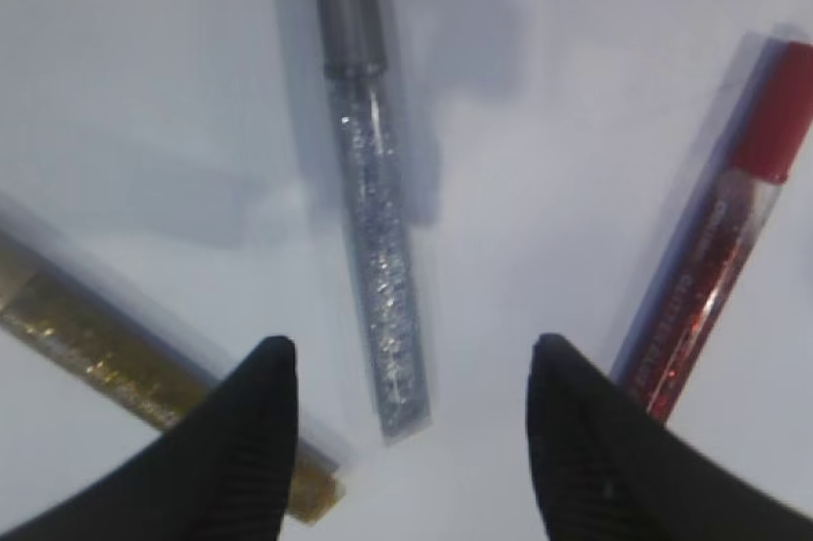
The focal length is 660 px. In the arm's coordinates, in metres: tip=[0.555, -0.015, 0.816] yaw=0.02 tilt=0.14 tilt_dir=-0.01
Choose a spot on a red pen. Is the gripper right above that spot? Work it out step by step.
Red pen: pixel (724, 241)
Going straight down, the gripper lands at: (387, 274)
Gap right in the image ≈ 0.087 m
Gap up in the image ≈ 0.003 m
Image right, in the arm's axes = (cos(yaw), sin(yaw)) = (cos(0.02), sin(0.02)) = (1.000, 0.020)
Image up, in the arm's axes = (-sin(yaw), cos(yaw)) = (-0.020, 1.000)
Move = gap right × image right + gap up × image up = 0.087 × (1.000, 0.020) + 0.003 × (-0.020, 1.000) = (0.087, 0.005) m
New position = tip + move = (0.555, -0.015) + (0.087, 0.005) = (0.642, -0.010) m
Distance to move = √(0.087² + 0.005²) = 0.087 m
Lined up (within 0.02 m)? 0.087 ≥ 0.02, so no
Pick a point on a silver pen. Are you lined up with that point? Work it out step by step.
Silver pen: pixel (374, 215)
Going straight down, the gripper lands at: (387, 274)
Gap right in the image ≈ -0.003 m
Gap up in the image ≈ 0.015 m
Image right, in the arm's axes = (cos(yaw), sin(yaw)) = (cos(0.02), sin(0.02)) = (1.000, 0.020)
Image up, in the arm's axes = (-sin(yaw), cos(yaw)) = (-0.020, 1.000)
Move = gap right × image right + gap up × image up = -0.003 × (1.000, 0.020) + 0.015 × (-0.020, 1.000) = (-0.003, 0.015) m
New position = tip + move = (0.555, -0.015) + (-0.003, 0.015) = (0.552, 0.000) m
Distance to move = √((-0.003)² + 0.015²) = 0.015 m
Lined up (within 0.02 m)? 0.015 < 0.02, so yes
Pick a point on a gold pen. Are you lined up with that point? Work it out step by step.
Gold pen: pixel (92, 335)
Going straight down, the gripper lands at: (387, 274)
Gap right in the image ≈ -0.066 m
Gap up in the image ≈ -0.008 m
Image right, in the arm's axes = (cos(yaw), sin(yaw)) = (cos(0.02), sin(0.02)) = (1.000, 0.020)
Image up, in the arm's axes = (-sin(yaw), cos(yaw)) = (-0.020, 1.000)
Move = gap right × image right + gap up × image up = -0.066 × (1.000, 0.020) + (-0.008) × (-0.020, 1.000) = (-0.066, -0.009) m
New position = tip + move = (0.555, -0.015) + (-0.066, -0.009) = (0.489, -0.024) m
Distance to move = √((-0.066)² + (-0.009)²) = 0.067 m
Lined up (within 0.02 m)? 0.067 ≥ 0.02, so no
